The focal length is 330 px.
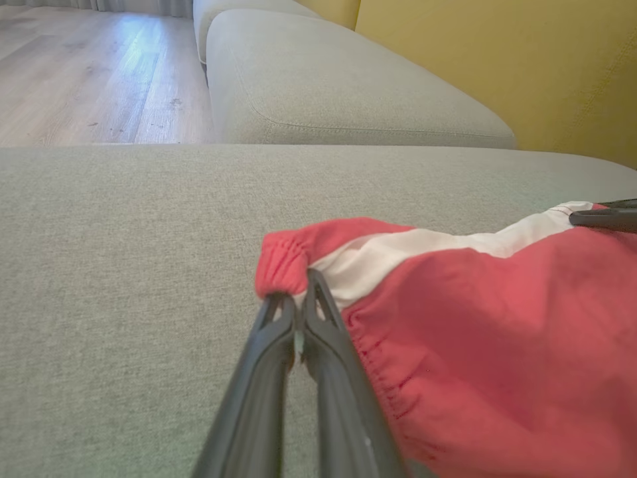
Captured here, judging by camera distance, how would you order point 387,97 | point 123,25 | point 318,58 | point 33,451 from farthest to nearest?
point 123,25 > point 318,58 > point 387,97 > point 33,451

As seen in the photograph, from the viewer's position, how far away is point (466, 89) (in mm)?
858

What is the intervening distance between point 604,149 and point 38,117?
163.6 centimetres

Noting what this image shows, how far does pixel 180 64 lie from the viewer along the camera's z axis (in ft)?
5.92

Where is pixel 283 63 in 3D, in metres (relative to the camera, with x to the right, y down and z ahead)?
(-0.071, -0.354, 0.662)

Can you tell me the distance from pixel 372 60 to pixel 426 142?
0.35 m

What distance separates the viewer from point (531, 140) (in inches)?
27.74

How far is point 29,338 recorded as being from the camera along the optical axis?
0.13 m

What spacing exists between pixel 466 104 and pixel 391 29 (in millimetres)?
671

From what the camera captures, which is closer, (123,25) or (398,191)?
(398,191)

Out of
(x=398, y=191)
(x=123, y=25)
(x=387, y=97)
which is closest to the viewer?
(x=398, y=191)

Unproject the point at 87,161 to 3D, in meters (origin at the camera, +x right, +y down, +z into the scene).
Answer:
(-0.190, -0.064, 0.255)

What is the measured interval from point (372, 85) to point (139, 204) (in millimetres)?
538

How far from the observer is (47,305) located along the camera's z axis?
0.476ft

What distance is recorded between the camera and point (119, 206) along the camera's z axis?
0.691 ft

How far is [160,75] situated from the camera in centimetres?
161.1

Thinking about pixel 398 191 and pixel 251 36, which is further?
pixel 251 36

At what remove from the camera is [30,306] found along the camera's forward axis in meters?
0.14

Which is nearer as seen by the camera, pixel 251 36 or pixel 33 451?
pixel 33 451

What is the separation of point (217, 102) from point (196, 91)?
0.91 m

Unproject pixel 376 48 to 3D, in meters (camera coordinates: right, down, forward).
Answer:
(0.174, -0.574, 1.003)

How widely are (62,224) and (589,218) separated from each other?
36.6 centimetres

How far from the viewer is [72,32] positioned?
197.5cm
